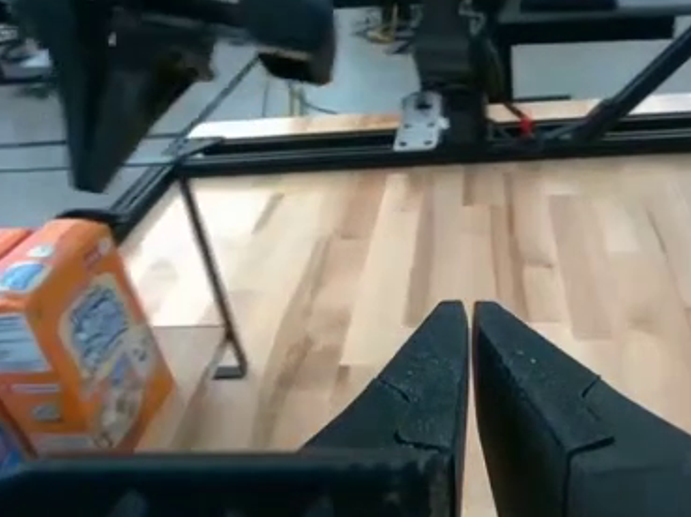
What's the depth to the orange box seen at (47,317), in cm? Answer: Approx. 29.0 cm.
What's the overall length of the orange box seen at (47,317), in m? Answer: Approx. 0.128 m.
